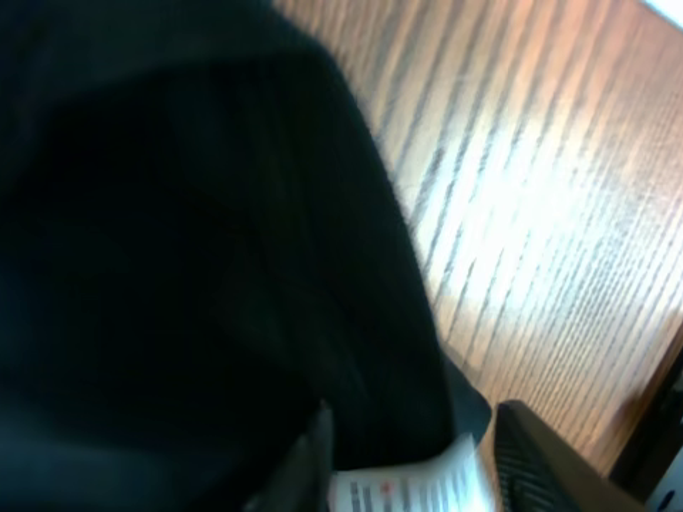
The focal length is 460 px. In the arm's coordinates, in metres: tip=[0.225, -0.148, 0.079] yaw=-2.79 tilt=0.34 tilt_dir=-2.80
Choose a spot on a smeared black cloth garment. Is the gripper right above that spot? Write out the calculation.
Smeared black cloth garment: pixel (207, 363)
Spot straight below the gripper: (339, 263)
Gap right in the picture ≈ -0.049 m
Gap up in the picture ≈ -0.031 m
Picture right, in the arm's axes = (cos(yaw), sin(yaw)) = (cos(-2.79), sin(-2.79)) = (-0.939, -0.344)
Picture up, in the arm's axes = (-sin(yaw), cos(yaw)) = (0.344, -0.939)
Move = gap right * picture right + gap up * picture up = -0.049 * (-0.939, -0.344) + (-0.031) * (0.344, -0.939) = (0.035, 0.046) m
Target = tip + move = (0.225, -0.148) + (0.035, 0.046) = (0.260, -0.102) m
Length of the move = sqrt(0.035^2 + 0.046^2) = 0.058 m
Lined up (within 0.02 m)? 0.058 >= 0.02, so no
